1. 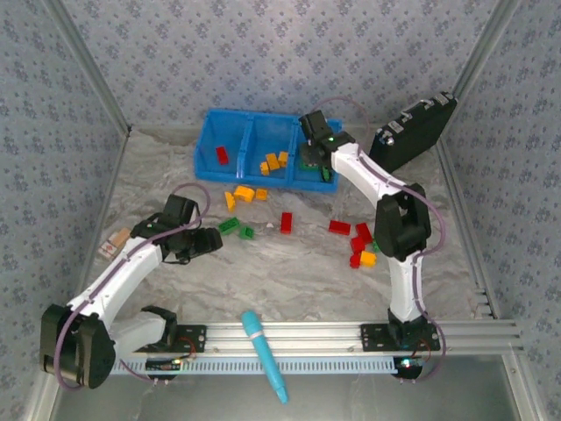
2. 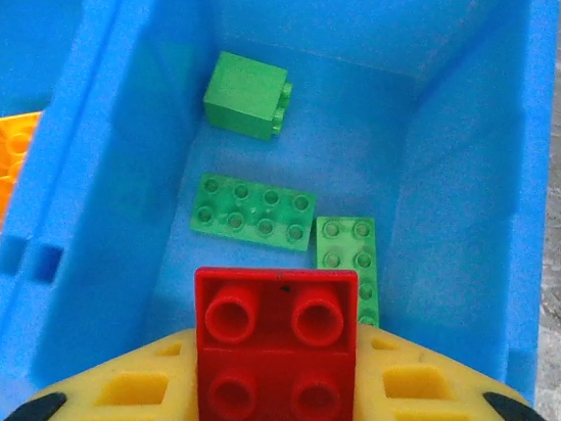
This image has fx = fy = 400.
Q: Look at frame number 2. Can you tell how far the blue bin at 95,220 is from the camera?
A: 128mm
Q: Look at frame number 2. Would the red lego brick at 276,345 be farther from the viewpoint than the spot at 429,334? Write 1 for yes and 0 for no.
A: 0
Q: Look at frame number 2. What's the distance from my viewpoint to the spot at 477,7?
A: 187mm
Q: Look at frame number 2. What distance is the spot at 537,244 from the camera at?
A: 126mm
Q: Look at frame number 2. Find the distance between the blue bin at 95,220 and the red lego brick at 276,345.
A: 82mm
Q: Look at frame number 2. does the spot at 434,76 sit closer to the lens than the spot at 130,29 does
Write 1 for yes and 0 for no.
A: 0
